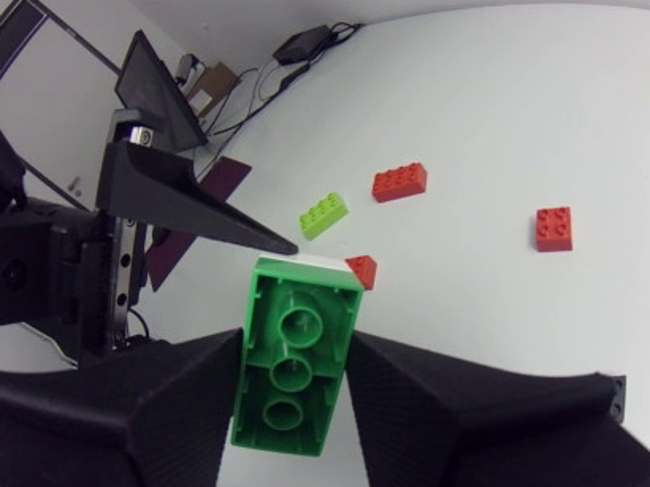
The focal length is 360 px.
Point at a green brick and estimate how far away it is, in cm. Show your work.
Position in the image: (321, 216)
Edge pixels: (301, 231), (342, 200)
Size in pixels = sqrt((342 - 301)**2 + (231 - 200)**2) = 51 px
Physical size ~ 6.5 cm
Distance from the camera = focal length * physical size / size in pixels = 360 * 6.5 / 51 = 45.9 cm
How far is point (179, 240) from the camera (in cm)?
82.6
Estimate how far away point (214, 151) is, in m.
1.059
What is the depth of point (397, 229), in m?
0.385
